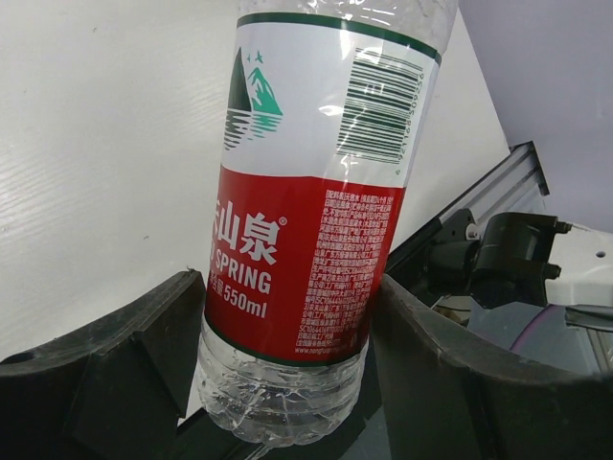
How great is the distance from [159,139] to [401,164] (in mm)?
273

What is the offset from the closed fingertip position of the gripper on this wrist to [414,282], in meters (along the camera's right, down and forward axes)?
(0.133, 0.043, 0.337)

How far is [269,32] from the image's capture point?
0.100m

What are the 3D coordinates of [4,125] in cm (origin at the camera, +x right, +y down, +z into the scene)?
(-20.6, -7.2, 27.8)

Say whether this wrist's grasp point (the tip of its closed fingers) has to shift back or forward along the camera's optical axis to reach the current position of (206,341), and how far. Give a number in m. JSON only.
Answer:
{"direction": "back", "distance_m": 0.019}

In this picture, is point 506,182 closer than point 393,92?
No

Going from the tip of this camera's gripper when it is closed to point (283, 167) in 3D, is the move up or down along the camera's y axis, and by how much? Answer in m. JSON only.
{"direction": "up", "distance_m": 0.034}

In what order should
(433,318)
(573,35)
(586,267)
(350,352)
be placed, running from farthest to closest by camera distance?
(573,35), (586,267), (350,352), (433,318)

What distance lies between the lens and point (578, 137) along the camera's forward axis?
2.031ft

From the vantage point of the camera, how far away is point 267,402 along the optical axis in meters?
0.120

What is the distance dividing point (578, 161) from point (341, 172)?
677 mm

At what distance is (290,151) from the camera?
10.4cm

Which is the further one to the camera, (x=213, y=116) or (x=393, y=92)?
(x=213, y=116)

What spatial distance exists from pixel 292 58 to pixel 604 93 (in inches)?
25.26

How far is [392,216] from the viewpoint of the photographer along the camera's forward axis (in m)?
0.119

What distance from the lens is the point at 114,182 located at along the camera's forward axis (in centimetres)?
31.5

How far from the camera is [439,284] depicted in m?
0.481

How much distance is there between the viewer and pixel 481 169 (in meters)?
0.590

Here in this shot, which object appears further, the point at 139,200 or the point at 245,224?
the point at 139,200

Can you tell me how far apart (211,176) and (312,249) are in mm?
271

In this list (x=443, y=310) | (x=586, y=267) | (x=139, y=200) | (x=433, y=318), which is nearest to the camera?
(x=433, y=318)

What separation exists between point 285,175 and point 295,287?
0.030 metres

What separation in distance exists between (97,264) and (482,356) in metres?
0.296

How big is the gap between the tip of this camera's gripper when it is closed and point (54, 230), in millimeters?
224

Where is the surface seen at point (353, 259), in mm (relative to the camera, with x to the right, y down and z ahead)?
(13, 8, 113)

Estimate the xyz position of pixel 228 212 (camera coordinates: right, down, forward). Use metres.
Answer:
(-0.022, -0.005, 0.117)

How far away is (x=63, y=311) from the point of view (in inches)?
11.40
